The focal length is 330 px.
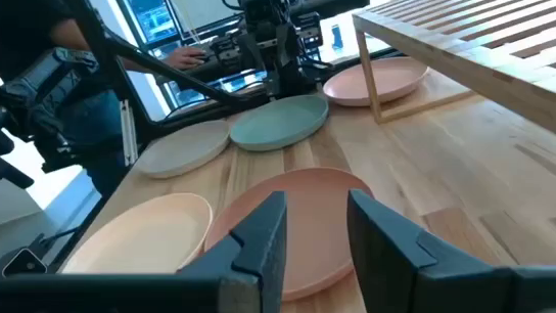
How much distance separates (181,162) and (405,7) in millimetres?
453

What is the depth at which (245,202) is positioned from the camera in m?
0.427

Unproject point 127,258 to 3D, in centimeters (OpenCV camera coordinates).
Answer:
(-19.0, 12.8, 42.2)

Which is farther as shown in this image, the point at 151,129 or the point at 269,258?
the point at 151,129

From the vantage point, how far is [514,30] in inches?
7.92

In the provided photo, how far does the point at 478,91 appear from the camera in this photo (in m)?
0.181

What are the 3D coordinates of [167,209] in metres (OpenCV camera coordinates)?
(-0.158, 0.075, 0.479)

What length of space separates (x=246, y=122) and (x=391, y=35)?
406 millimetres

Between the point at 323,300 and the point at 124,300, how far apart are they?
0.899ft

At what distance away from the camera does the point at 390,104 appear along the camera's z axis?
549 millimetres

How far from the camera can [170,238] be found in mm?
428

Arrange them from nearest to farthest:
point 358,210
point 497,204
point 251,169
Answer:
point 358,210, point 497,204, point 251,169

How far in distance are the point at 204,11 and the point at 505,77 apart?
341.0 centimetres

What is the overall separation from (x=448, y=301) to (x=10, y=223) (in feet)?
11.998

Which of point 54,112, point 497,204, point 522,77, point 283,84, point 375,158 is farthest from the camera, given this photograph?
point 54,112

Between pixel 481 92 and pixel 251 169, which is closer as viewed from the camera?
pixel 481 92

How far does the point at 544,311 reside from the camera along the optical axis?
0.119ft

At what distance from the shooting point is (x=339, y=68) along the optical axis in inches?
29.75

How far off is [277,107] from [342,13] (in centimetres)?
53.3

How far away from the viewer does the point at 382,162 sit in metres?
0.424

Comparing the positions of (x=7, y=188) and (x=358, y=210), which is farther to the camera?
(x=7, y=188)

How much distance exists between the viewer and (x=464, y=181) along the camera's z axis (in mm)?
346

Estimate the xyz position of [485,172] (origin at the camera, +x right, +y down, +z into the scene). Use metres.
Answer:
(0.222, 0.017, 0.347)
